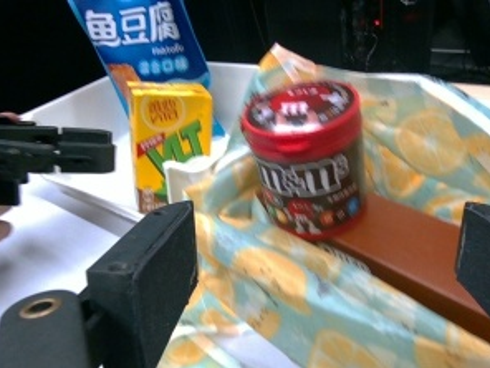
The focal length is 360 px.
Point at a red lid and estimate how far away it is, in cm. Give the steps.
Location: (300, 120)
Edges: (242, 126), (360, 114)
Apparent size = √((360 - 242)² + (126 - 114)²) = 119 px
Real size ≈ 6.1 cm
Distance from the camera = focal length · real size / apparent size = 360 · 6.1 / 119 = 18.5 cm
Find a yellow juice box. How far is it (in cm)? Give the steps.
Location: (169, 105)
Edges: (133, 147), (210, 144)
Apparent size = √((210 - 133)² + (147 - 144)²) = 77 px
Real size ≈ 6.3 cm
Distance from the camera = focal length · real size / apparent size = 360 · 6.3 / 77 = 29.5 cm
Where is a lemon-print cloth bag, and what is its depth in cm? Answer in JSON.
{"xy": [283, 294], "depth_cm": 16.7}
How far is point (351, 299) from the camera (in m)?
0.152
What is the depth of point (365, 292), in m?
0.182
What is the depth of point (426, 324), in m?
0.162
